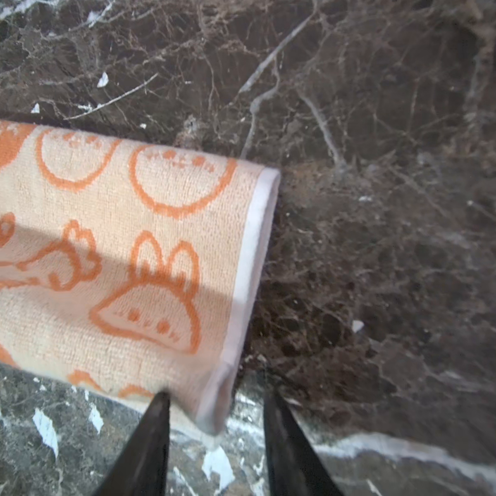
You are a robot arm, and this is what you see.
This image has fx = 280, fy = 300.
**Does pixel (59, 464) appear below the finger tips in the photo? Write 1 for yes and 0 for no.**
1.

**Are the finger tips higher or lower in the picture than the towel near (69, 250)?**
The finger tips are lower in the picture.

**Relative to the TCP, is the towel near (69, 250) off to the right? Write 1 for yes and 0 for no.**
0

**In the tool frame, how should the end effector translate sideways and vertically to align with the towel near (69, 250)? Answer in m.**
The gripper should go 0.073 metres left and 0.022 metres up.

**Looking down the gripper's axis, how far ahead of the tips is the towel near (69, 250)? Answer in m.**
That'd be 0.066 metres.

